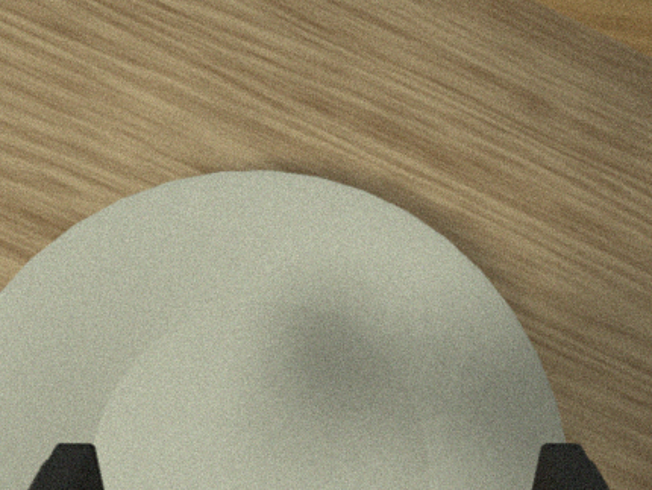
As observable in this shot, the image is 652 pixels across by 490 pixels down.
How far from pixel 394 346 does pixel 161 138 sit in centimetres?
11.7

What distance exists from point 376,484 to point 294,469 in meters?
0.028

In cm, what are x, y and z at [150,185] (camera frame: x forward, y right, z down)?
(21.9, -6.5, -2.2)

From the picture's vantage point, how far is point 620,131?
0.277 m

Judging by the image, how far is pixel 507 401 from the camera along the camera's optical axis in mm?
204

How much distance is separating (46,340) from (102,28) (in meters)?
0.129

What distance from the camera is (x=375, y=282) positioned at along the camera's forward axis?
21.4cm

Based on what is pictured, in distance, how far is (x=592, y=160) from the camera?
26.8 centimetres

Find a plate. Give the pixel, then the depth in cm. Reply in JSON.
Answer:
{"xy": [253, 419], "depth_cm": 19.5}

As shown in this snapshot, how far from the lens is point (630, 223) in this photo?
261 millimetres

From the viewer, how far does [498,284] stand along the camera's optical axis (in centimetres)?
23.7

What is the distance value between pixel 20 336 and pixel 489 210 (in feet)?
0.590

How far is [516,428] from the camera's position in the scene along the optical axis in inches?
7.93

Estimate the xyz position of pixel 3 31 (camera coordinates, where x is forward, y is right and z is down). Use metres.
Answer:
(0.226, -0.124, -0.082)

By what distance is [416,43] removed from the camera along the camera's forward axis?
0.879ft
